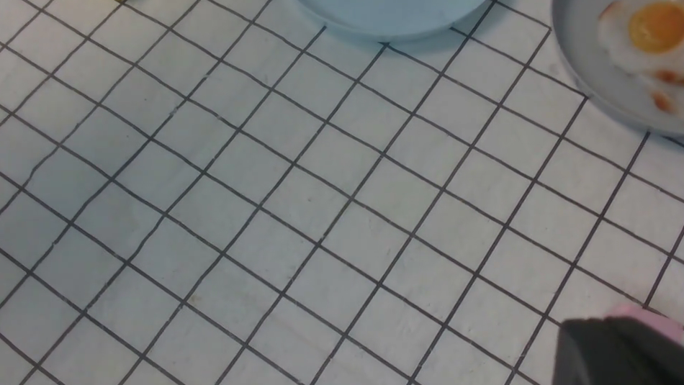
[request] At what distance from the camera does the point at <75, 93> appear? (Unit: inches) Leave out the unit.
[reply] 19.0
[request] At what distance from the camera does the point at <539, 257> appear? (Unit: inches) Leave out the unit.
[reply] 16.7
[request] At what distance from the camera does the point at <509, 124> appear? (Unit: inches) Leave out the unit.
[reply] 18.3
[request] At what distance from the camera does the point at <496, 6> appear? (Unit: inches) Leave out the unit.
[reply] 20.0
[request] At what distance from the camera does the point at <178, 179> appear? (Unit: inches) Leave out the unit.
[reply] 17.8
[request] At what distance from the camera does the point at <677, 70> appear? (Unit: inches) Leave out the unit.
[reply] 18.1
